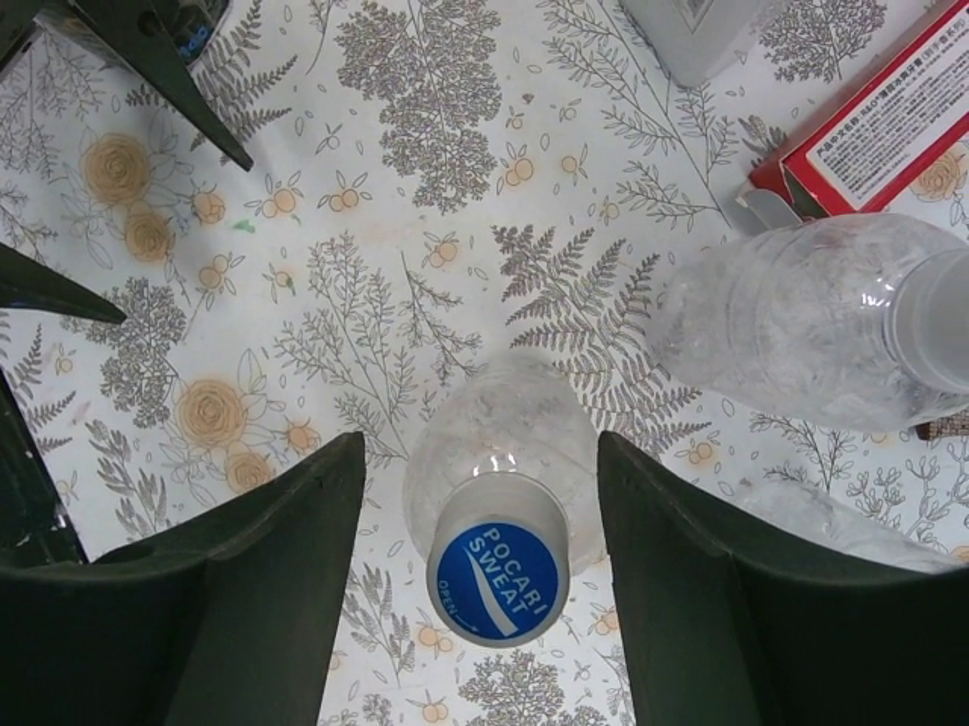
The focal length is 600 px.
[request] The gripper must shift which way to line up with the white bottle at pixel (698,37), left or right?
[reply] right
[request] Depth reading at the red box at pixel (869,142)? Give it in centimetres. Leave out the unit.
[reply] 27.0
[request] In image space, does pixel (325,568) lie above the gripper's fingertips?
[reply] no
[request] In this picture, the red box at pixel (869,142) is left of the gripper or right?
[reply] right
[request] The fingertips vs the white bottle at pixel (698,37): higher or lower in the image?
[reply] lower
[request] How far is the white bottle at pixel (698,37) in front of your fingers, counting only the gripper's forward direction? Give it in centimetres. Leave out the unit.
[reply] 20.2
